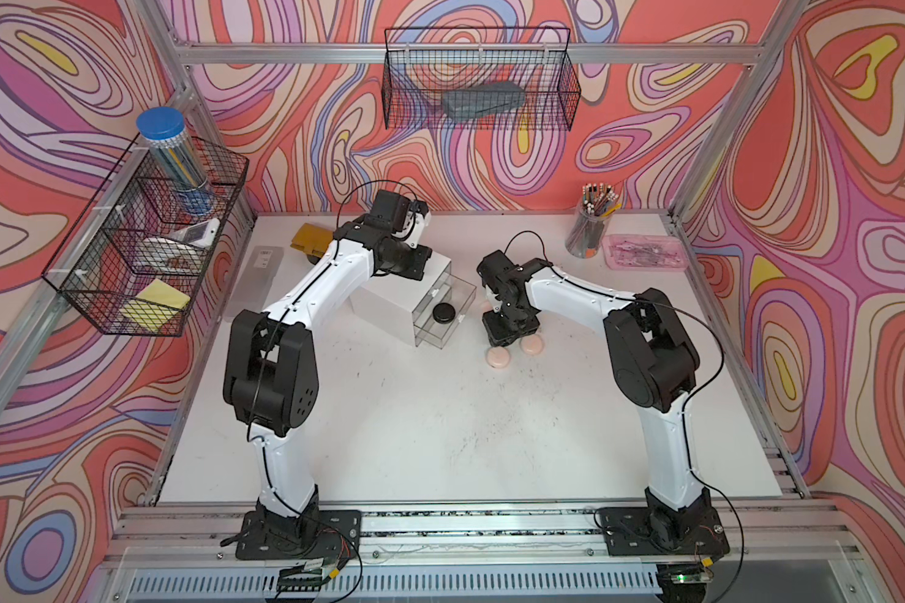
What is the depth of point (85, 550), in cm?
69.5
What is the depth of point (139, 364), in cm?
83.1
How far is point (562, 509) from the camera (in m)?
0.783
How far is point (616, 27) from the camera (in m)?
0.903
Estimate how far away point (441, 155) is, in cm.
113.0
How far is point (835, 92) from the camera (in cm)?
76.4
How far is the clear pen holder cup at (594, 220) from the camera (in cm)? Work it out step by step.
Edge pixels: (585, 258), (604, 183)
Actual size ≈ 19.1 cm
Size in the image = √((604 - 585)² + (258 - 183)²) = 77 px
Focal length ≈ 450 px
Distance from the camera = focal length · actual size / size in the image = 450 · 19.1 / 77 = 111.6 cm
